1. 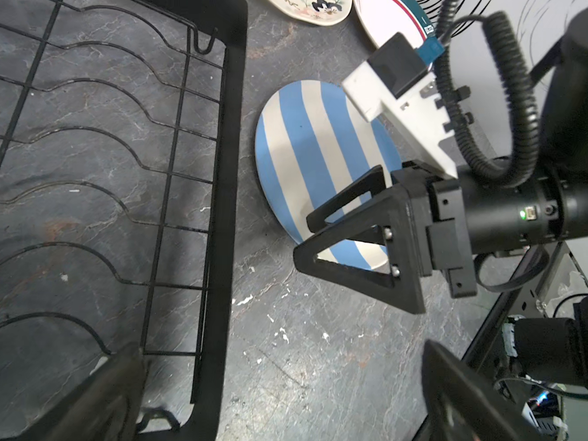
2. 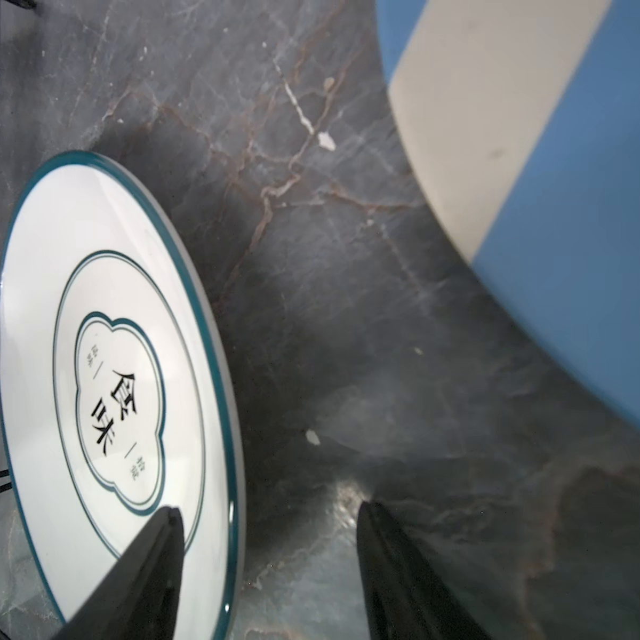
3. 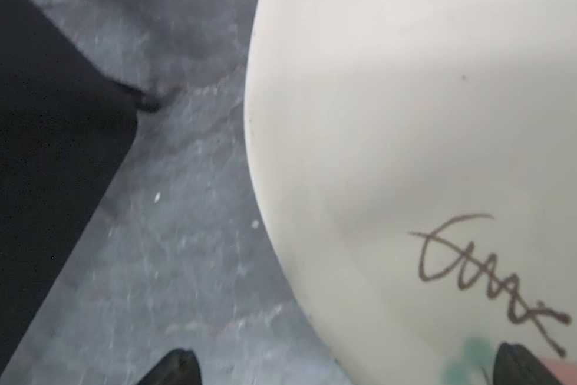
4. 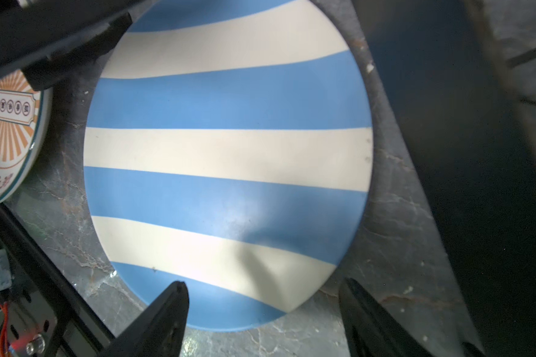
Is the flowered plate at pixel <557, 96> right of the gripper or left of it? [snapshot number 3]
Right

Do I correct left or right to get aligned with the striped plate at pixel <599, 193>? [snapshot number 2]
Right

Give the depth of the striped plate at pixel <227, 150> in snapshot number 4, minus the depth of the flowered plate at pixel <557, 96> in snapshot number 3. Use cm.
2.2 centimeters

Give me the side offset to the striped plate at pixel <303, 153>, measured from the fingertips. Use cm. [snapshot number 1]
2.4 centimeters to the right

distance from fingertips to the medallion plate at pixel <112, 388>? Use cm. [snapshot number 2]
9.8 centimeters

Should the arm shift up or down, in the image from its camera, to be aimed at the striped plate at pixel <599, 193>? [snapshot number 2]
Up

